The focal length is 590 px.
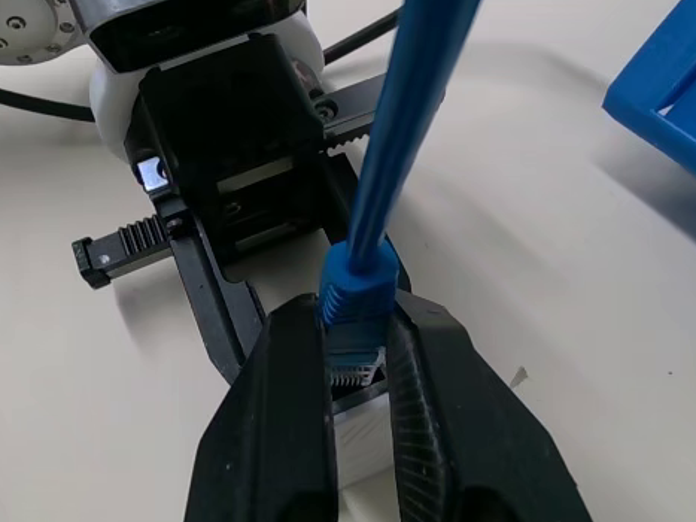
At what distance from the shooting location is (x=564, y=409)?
0.491 ft

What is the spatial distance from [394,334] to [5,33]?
16.4 centimetres

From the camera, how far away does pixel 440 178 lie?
0.20 m

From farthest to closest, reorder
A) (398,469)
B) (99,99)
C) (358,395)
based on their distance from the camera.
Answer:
1. (99,99)
2. (358,395)
3. (398,469)

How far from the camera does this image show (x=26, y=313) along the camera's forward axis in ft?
0.58

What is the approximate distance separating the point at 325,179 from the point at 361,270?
0.06 metres

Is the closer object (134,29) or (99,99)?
(134,29)

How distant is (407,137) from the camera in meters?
0.06

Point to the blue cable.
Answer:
[424, 78]

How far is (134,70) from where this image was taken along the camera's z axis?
0.12 m

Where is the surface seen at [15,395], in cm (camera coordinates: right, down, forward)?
(-9.6, 3.9, 16.2)

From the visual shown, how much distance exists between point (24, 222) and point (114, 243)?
72 millimetres

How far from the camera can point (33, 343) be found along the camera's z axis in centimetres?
17.1

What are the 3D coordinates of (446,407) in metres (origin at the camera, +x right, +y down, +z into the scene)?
(0.011, 0.017, 0.068)

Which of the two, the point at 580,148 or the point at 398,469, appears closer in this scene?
the point at 398,469

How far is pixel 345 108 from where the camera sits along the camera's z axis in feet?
0.47

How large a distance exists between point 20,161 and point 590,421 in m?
0.21

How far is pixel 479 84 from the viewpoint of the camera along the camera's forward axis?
21.6 cm
